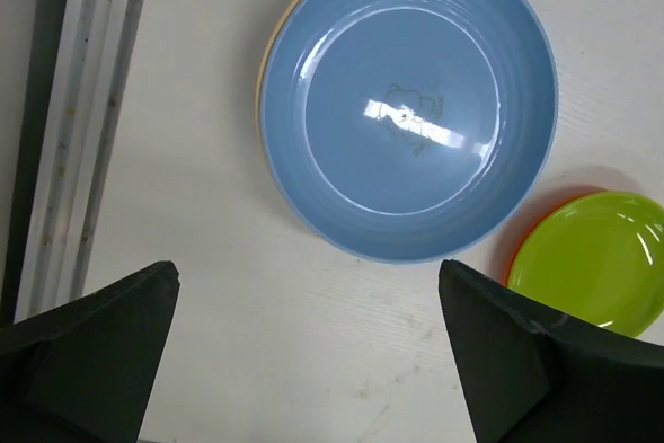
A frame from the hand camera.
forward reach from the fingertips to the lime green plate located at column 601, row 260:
12 centimetres
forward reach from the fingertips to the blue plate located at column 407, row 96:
18 centimetres
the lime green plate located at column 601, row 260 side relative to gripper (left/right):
right
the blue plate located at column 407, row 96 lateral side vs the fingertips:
right
